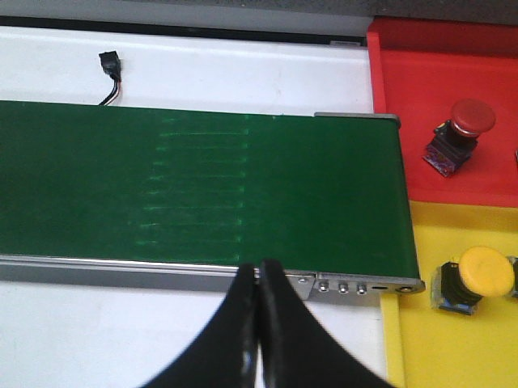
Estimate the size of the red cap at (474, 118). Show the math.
Physical size ≈ 3.6 cm
Opposite edges: (452, 118), (495, 118)
Size in the image = 495 - 452 = 43 px
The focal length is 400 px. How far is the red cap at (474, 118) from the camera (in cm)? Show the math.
Distance = focal length * physical size / size in the image = 400 * 3.6 / 43 = 33.5 cm
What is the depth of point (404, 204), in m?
0.326
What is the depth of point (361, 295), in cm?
35.4
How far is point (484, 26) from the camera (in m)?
0.456
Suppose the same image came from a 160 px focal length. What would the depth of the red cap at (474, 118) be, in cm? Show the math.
Distance = focal length * physical size / size in the image = 160 * 3.6 / 43 = 13.4 cm
